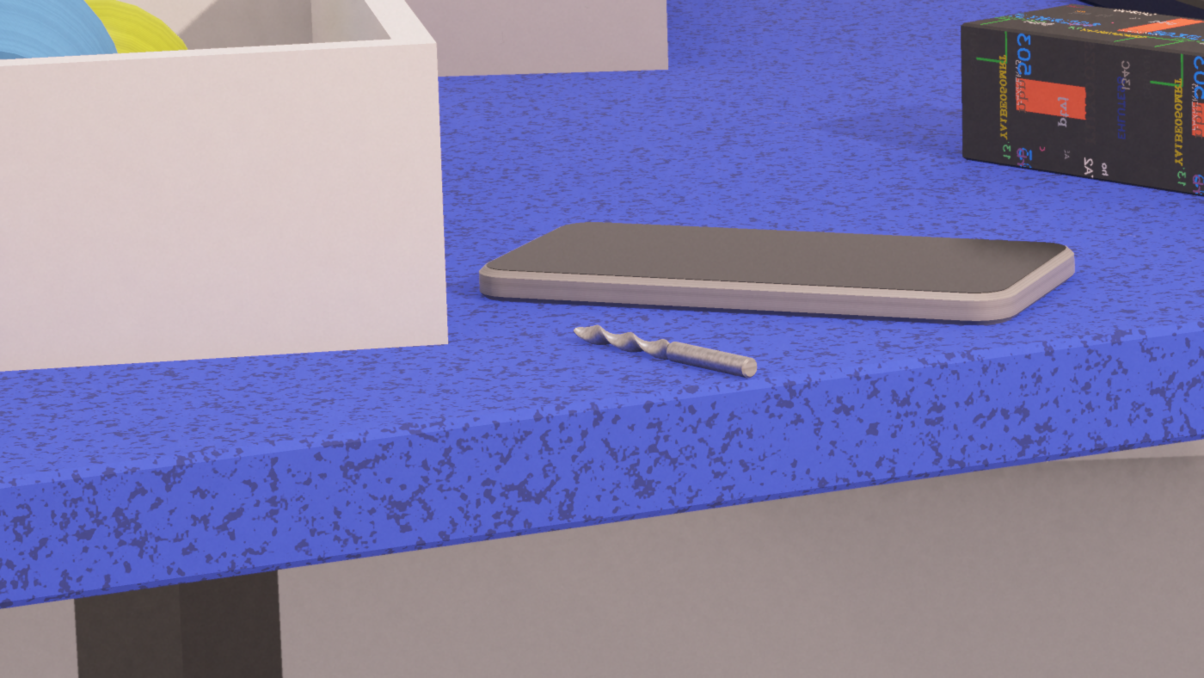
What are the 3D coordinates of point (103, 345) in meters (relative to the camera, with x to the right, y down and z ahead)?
(-0.122, 0.002, 1.215)

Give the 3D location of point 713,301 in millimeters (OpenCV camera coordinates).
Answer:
(28, -9, 1252)

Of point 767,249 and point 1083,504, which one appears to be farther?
point 1083,504

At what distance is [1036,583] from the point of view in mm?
4525

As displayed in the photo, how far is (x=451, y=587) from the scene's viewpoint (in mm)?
4577

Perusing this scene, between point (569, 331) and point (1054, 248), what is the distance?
0.437ft

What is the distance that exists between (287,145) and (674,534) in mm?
3539

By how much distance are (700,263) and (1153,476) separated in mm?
3672

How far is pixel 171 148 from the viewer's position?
3.963 feet

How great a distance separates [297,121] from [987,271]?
18.0 centimetres

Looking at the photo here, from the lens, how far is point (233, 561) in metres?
1.130

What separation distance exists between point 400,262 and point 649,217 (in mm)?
172

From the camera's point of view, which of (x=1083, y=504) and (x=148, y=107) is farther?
(x=1083, y=504)

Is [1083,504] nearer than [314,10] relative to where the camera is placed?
No

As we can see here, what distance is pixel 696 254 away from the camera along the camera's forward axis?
1.286 m

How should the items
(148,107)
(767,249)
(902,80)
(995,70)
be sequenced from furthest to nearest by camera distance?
(902,80) > (995,70) > (767,249) > (148,107)

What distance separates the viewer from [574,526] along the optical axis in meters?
1.166

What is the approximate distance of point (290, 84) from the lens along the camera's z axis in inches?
47.59

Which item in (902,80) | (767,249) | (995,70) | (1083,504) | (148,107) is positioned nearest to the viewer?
(148,107)

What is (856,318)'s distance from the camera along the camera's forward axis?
124.0cm

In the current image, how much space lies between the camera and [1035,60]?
4.673ft

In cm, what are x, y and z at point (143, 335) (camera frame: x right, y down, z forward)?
(-11.2, -0.1, 121.6)

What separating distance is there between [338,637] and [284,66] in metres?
3.236
